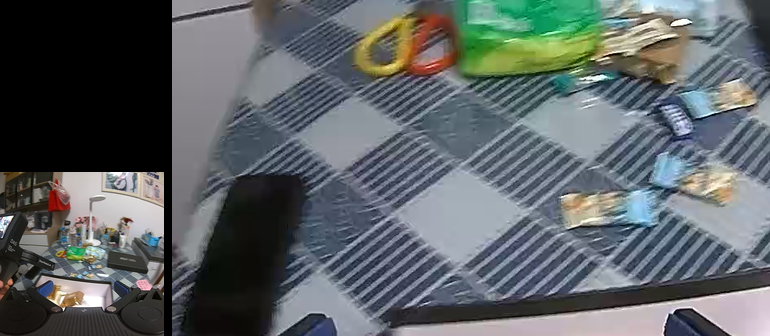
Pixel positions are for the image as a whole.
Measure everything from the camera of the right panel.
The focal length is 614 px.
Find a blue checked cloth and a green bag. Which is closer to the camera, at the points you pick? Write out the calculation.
Blue checked cloth: at (431, 206), depth ~ 47.6 cm
Green bag: at (526, 21), depth ~ 55.0 cm
Compare the depths: 47.6 < 55.0
Closer to the camera: blue checked cloth
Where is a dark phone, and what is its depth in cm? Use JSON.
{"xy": [242, 255], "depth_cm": 44.0}
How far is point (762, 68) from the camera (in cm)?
56.3
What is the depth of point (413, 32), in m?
0.637
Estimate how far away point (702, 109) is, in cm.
51.6
